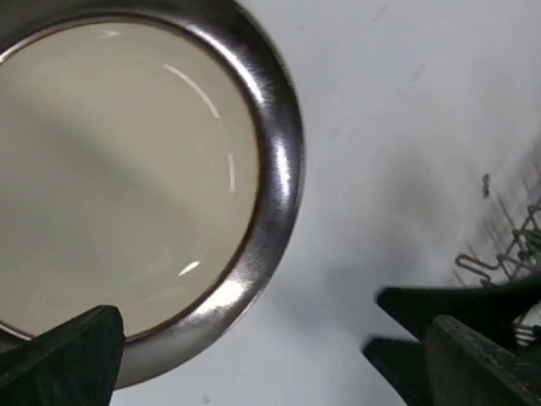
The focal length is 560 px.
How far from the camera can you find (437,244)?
0.529 meters

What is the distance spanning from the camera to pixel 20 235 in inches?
11.31

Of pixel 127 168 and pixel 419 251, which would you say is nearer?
pixel 127 168

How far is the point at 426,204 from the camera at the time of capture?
0.495 meters

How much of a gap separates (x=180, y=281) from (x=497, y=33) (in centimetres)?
33.7

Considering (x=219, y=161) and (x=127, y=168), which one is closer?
(x=127, y=168)

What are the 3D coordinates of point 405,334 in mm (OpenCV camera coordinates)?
(133, 129, 538)

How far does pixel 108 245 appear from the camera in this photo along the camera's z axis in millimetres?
319

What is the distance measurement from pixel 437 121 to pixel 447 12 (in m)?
0.085

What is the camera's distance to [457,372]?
0.115 m

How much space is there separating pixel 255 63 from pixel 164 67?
0.048m

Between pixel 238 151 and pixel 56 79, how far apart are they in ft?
0.369

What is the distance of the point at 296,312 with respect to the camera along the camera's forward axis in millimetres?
438

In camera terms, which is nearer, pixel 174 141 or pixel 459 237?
pixel 174 141

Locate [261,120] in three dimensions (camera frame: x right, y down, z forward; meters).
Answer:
(-0.005, -0.047, 0.330)

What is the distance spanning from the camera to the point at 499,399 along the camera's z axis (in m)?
0.091

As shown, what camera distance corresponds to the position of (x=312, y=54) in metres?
0.364
